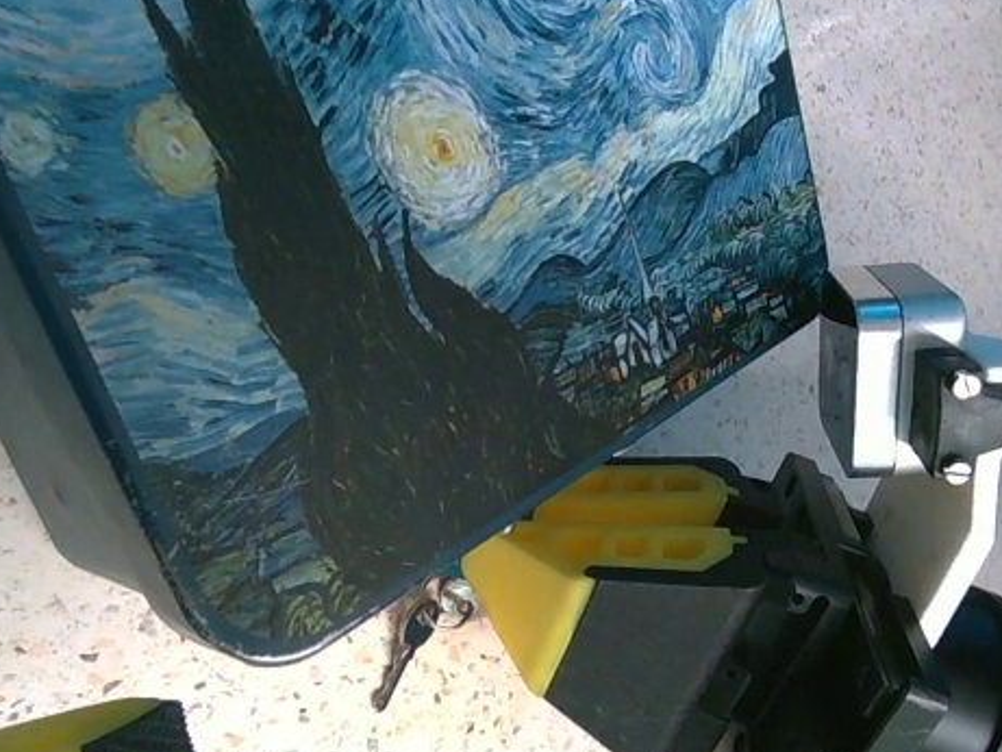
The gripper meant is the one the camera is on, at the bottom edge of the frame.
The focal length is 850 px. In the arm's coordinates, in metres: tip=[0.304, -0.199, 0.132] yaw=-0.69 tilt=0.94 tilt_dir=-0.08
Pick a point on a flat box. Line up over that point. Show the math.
Flat box: pixel (440, 177)
Where the gripper would land: (174, 603)
Gap right in the picture ~ 0.011 m
Gap up in the picture ~ 0.076 m
Picture right, in the arm's axes = (cos(yaw), sin(yaw)) = (cos(-0.69), sin(-0.69)) = (0.771, -0.637)
Picture up, in the arm's axes = (-sin(yaw), cos(yaw)) = (0.637, 0.771)
Move = gap right * picture right + gap up * picture up = 0.011 * (0.771, -0.637) + 0.076 * (0.637, 0.771) = (0.057, 0.052) m
New position = tip + move = (0.304, -0.199) + (0.057, 0.052) = (0.361, -0.147) m
Length of the move = sqrt(0.057**2 + 0.052**2) = 0.077 m
Lined up before the move (within 0.02 m)? 0.077 >= 0.02, so no
